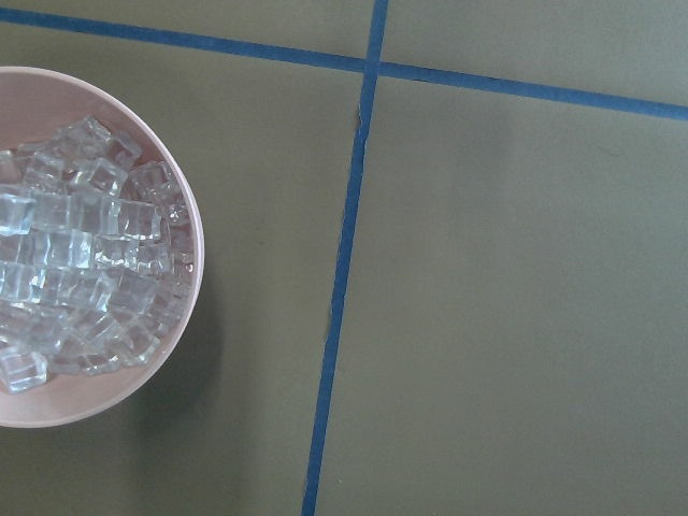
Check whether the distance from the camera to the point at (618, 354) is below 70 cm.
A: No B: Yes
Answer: B
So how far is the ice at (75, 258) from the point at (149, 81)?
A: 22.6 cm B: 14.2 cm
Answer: B
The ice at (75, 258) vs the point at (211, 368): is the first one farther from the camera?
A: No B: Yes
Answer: A
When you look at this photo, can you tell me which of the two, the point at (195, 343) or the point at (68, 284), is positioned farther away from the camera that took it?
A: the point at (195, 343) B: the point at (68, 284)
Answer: A
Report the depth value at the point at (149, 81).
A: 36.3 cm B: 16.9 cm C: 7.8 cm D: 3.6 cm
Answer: A
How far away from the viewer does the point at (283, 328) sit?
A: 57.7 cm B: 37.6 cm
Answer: B
